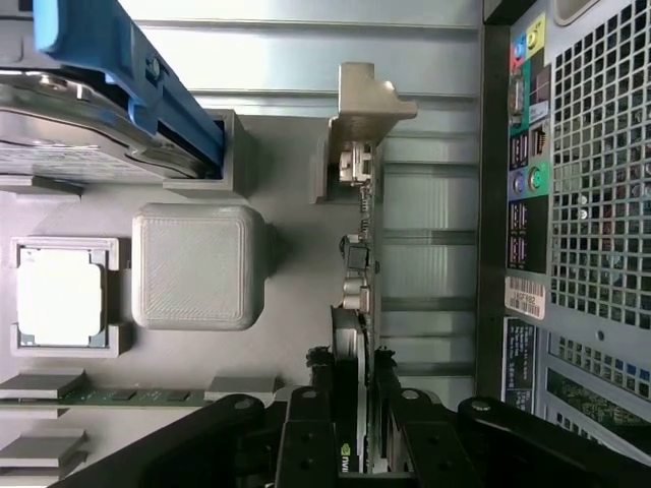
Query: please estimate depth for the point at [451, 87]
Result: 0.230 meters or so.
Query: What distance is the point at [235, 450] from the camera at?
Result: 0.095 meters or so.
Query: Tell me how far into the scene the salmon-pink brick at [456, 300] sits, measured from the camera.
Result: This image doesn't seem to have a salmon-pink brick in it.
